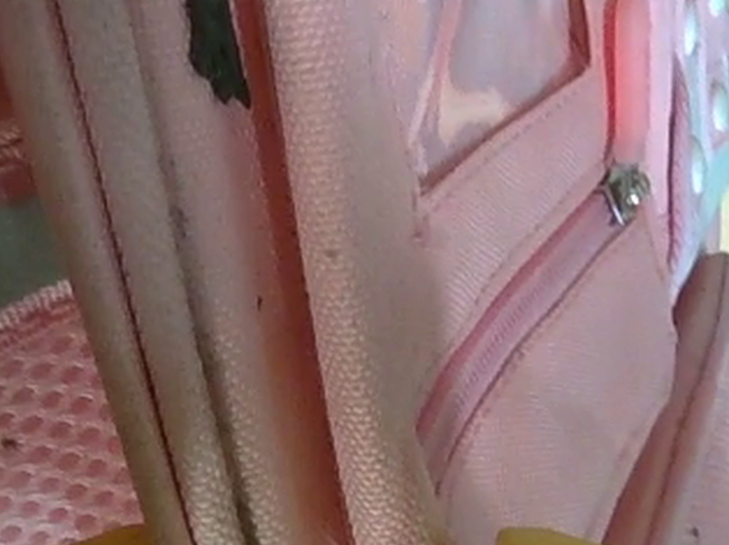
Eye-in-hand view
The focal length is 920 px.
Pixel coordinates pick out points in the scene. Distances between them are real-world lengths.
straight-line distance pixel 107,98 to pixel 147,223: 1.0 cm
straight-line distance pixel 333,47 to pixel 244,316: 2.3 cm
straight-line distance pixel 214,140 to pixel 298,35: 1.1 cm
depth at pixel 107,98: 6.5 cm
